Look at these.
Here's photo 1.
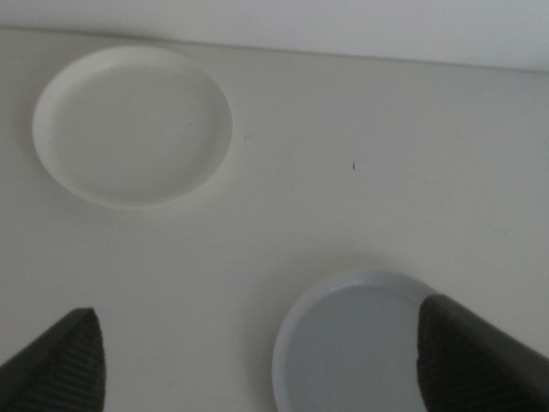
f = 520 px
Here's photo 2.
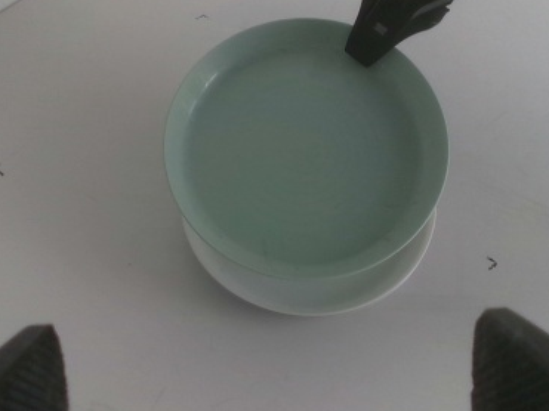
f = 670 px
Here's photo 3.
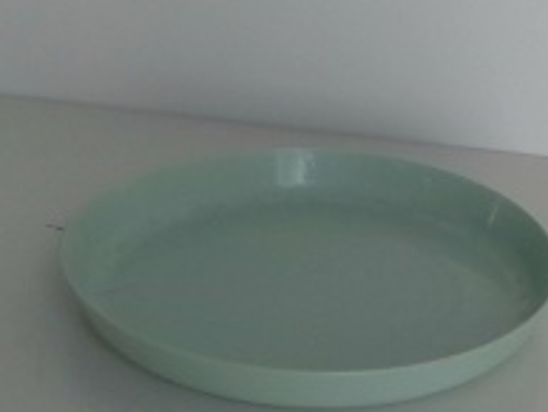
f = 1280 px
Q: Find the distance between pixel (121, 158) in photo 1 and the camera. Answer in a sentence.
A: Along the camera's viewing axis, pixel (121, 158) in photo 1 is 51.2 cm out.
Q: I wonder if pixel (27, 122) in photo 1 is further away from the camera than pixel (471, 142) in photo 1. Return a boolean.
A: false
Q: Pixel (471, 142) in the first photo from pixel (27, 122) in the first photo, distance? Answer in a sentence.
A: The 3D distance between pixel (471, 142) in the first photo and pixel (27, 122) in the first photo comes to 48.4 cm.
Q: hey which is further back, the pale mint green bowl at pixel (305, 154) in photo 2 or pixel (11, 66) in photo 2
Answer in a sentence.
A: Comparing pixel (11, 66) in photo 2 and the pale mint green bowl at pixel (305, 154) in photo 2, the more distant object is pixel (11, 66) in photo 2.
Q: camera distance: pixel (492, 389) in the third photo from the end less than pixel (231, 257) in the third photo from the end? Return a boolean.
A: true
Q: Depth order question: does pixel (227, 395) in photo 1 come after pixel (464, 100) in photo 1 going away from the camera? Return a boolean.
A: false
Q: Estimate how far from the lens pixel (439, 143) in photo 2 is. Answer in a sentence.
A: The camera is separated from pixel (439, 143) in photo 2 by 41.2 cm.
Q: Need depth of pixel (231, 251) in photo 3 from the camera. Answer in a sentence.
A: The estimated depth of pixel (231, 251) in photo 3 from the camera is 52.3 cm.
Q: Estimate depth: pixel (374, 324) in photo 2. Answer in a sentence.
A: The z-distance from the camera to pixel (374, 324) in photo 2 is 47.2 cm.
